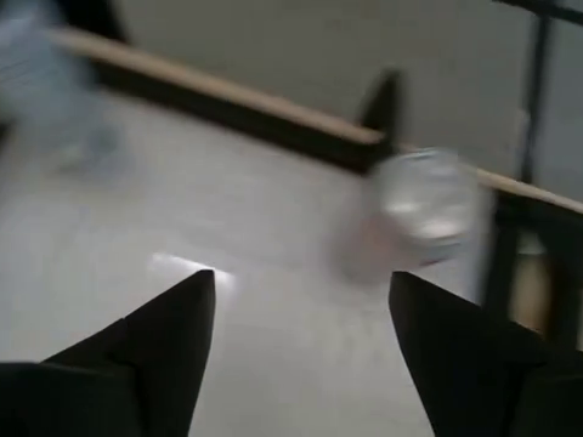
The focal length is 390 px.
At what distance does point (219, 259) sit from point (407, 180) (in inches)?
6.17

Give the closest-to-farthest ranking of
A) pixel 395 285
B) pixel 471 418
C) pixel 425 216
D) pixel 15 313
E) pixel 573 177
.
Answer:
pixel 471 418, pixel 395 285, pixel 425 216, pixel 15 313, pixel 573 177

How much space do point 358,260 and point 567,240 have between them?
164 mm

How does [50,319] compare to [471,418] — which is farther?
[50,319]

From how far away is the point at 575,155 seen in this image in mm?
1287

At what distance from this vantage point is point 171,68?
0.352 metres

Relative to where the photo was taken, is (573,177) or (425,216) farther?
(573,177)

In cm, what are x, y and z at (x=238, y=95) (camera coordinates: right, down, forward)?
(-4.8, -11.0, 34.9)

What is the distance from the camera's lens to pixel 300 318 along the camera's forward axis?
0.300 metres

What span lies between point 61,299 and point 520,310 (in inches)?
13.78

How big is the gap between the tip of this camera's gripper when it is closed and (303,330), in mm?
199

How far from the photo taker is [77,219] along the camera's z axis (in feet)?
1.012

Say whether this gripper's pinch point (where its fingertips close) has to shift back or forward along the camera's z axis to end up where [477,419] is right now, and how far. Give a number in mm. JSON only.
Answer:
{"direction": "back", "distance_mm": 39}

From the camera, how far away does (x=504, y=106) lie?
1.319 m

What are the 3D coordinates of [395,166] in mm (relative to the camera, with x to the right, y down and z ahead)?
(61, -31, 238)

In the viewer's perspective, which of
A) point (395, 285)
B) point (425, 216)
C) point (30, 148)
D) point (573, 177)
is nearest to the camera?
point (395, 285)

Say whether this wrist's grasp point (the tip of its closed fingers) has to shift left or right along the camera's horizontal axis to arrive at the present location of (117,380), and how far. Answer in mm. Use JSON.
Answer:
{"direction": "left", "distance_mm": 27}

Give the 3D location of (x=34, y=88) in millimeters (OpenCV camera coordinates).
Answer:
(-147, -75, 214)

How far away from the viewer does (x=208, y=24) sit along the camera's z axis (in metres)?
1.319

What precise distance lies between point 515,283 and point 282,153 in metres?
0.213

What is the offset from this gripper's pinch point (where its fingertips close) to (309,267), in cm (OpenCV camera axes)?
(0.9, 2.0, 20.4)

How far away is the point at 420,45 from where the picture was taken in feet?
4.491

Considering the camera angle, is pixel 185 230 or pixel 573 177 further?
pixel 573 177

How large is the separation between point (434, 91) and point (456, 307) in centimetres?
137.5

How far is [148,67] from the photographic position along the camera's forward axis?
34.6 centimetres

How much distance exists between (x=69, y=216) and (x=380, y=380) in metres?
0.275

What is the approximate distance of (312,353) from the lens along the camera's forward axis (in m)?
0.293
